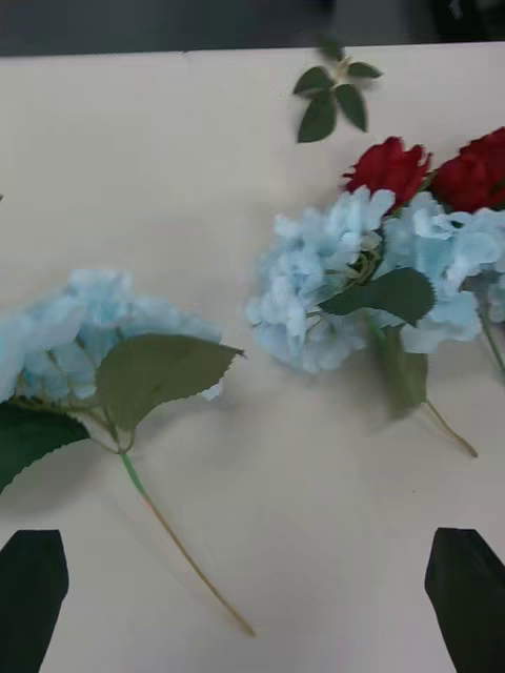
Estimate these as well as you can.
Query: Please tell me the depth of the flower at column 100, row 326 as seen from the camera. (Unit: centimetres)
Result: Approximately 26 centimetres.
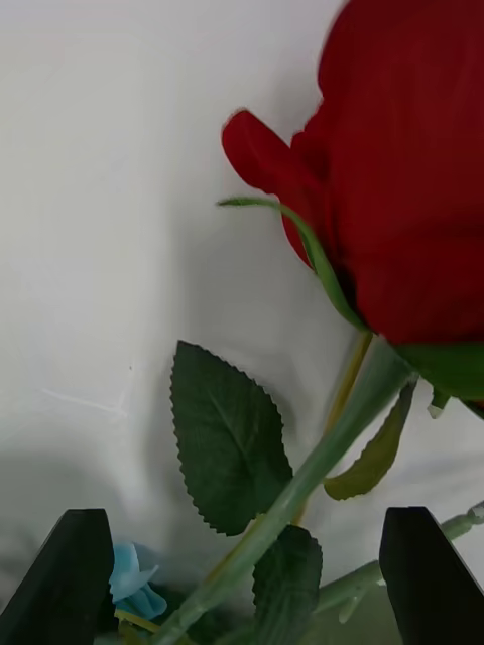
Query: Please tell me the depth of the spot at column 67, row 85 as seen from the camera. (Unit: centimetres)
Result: Approximately 9 centimetres.
